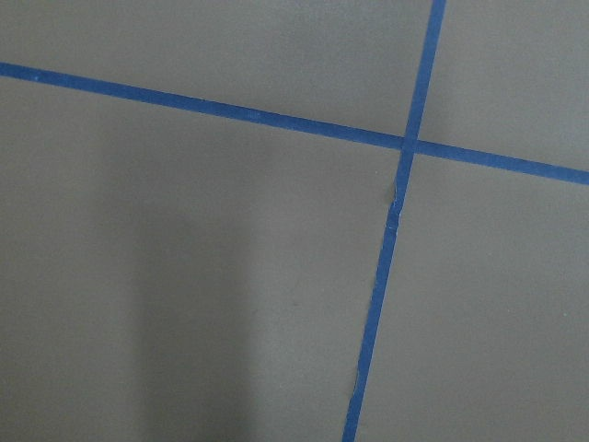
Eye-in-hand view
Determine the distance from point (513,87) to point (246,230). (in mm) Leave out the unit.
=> 233
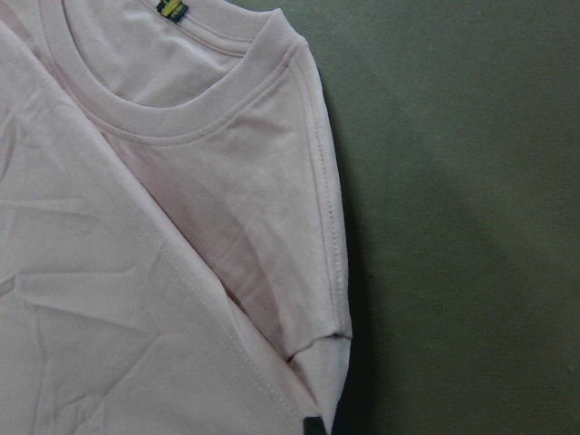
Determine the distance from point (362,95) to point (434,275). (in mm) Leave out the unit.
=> 91
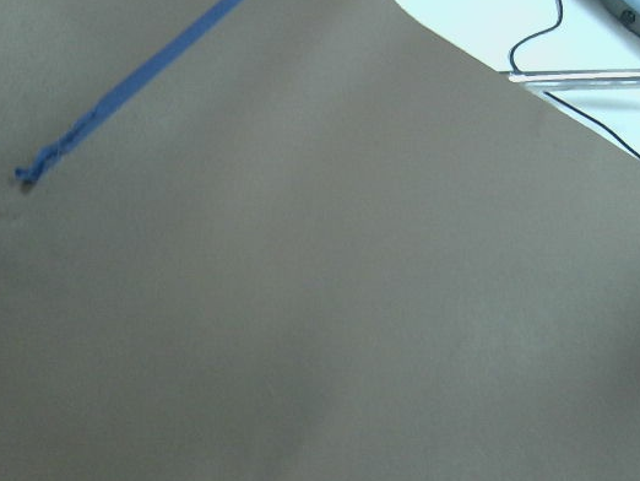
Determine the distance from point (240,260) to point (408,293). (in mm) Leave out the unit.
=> 83
